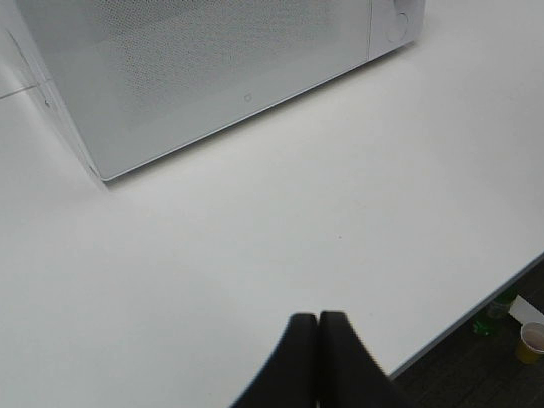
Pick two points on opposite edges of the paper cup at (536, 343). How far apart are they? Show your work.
Actual size ~ 9.4 cm
Endpoints: (531, 363), (541, 324)
Size in the image = sqrt((541 - 531)**2 + (363 - 324)**2) = 40 px
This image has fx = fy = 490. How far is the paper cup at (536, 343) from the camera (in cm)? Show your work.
Depth = focal length * actual size / size in the image = 490 * 9.4 / 40 = 115.2 cm
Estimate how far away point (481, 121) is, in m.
0.57
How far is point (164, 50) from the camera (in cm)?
45.7
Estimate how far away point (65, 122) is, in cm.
46.8
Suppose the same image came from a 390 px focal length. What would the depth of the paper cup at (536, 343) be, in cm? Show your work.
Depth = focal length * actual size / size in the image = 390 * 9.4 / 40 = 91.7 cm
